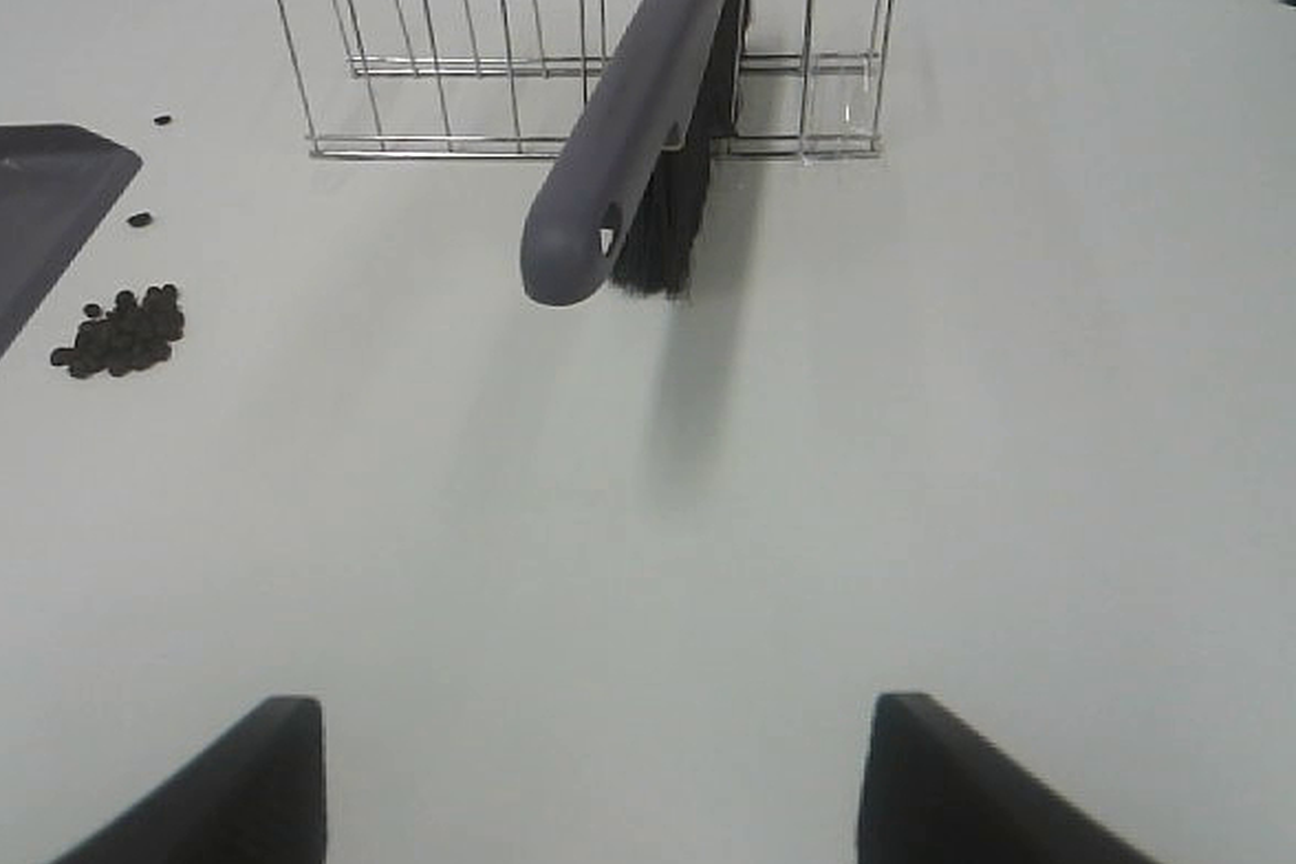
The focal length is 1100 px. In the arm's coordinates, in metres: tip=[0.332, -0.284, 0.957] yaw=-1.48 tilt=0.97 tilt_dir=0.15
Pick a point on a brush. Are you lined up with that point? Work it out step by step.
Brush: at (635, 139)
Going straight down, the gripper lands: below the picture
Offset right in the picture ≈ 0.009 m
Offset up in the picture ≈ 0.256 m
Picture right, in the arm's axes = (cos(yaw), sin(yaw)) = (cos(-1.48), sin(-1.48)) = (0.091, -0.996)
Picture up, in the arm's axes = (-sin(yaw), cos(yaw)) = (0.996, 0.091)
Move = offset right × picture right + offset up × picture up = 0.009 × (0.091, -0.996) + 0.256 × (0.996, 0.091) = (0.256, 0.014) m
Goal = tip + move = (0.332, -0.284) + (0.256, 0.014) = (0.588, -0.270) m
Length of the move = √(0.256² + 0.014²) = 0.256 m
Lined up (within 0.02 m)? 0.256 ≥ 0.02, so no
